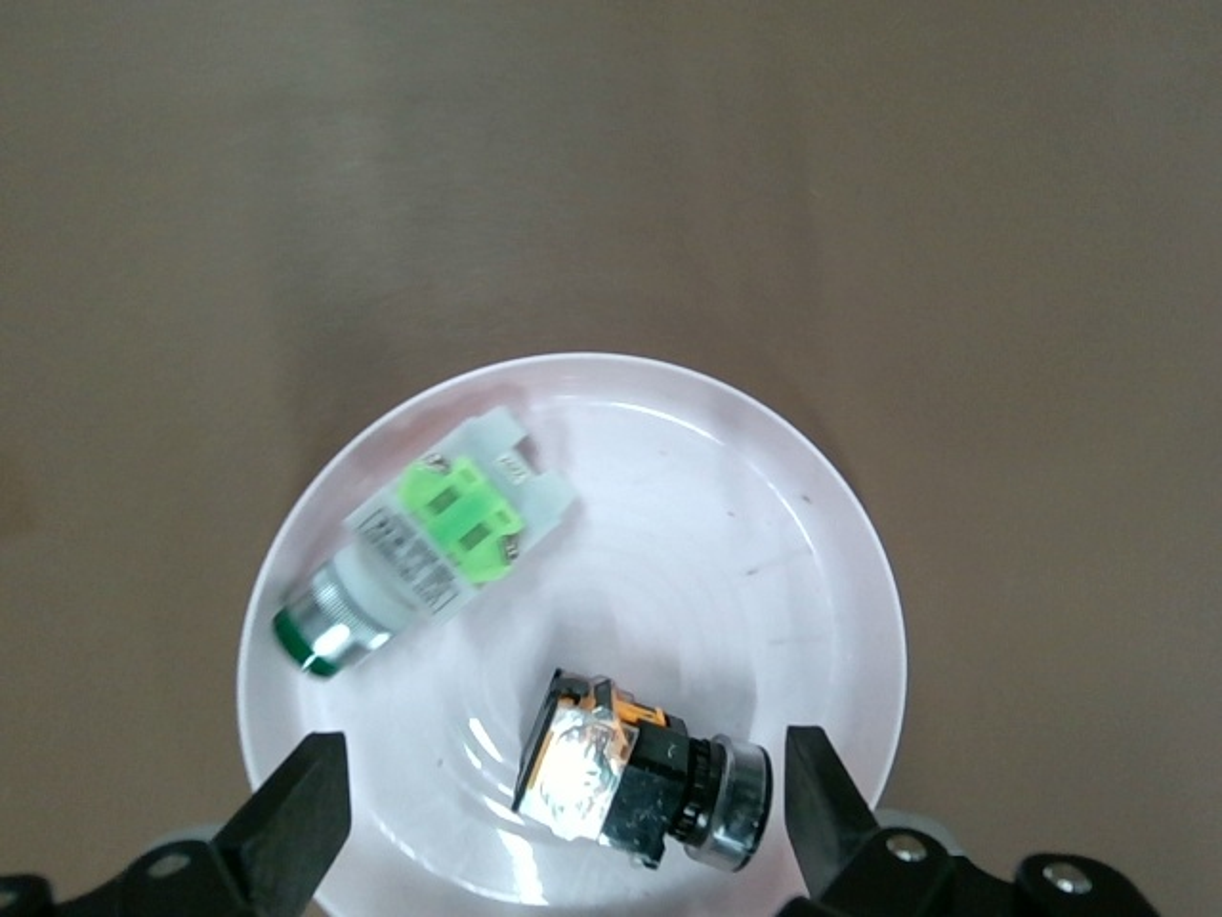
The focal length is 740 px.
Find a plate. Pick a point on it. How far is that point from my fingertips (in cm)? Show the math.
Where the fingertips would meet: pixel (570, 746), depth ≈ 16.4 cm
Plate: pixel (715, 574), depth ≈ 22.2 cm
Forward = object depth - fingertip depth = 22.2 - 16.4 = 5.8 cm
Right of the fingertips ≈ 4.0 cm
Down from the fingertips ≈ -3.0 cm
Distance = √(forward² + right² + down²) = √(5.8² + 4.0² + (-3.0)²) = 7.7 cm
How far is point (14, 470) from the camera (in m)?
0.201
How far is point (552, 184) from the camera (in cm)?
21.1
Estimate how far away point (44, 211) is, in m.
0.198
